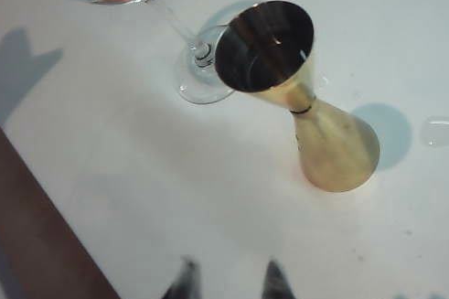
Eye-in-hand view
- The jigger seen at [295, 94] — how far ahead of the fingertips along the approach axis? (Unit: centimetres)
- About 8.7 cm along the axis.
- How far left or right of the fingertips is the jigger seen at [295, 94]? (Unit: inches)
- About 0.6 in right, I think.
